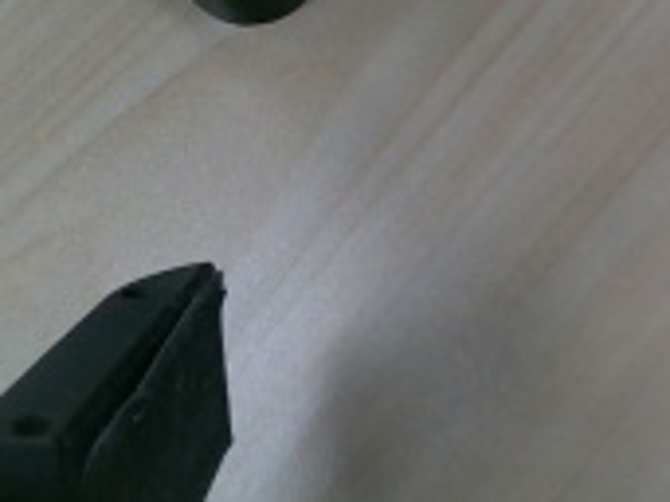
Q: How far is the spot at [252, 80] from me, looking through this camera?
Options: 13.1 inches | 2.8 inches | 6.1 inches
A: 6.1 inches
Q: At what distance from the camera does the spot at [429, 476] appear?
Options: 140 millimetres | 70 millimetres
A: 140 millimetres
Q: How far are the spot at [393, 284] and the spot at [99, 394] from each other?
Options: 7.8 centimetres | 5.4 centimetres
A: 7.8 centimetres
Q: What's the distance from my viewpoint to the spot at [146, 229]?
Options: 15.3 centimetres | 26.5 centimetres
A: 15.3 centimetres
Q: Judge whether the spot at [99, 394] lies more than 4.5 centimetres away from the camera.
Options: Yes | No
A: Yes
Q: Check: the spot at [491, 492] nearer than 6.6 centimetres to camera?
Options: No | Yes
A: No
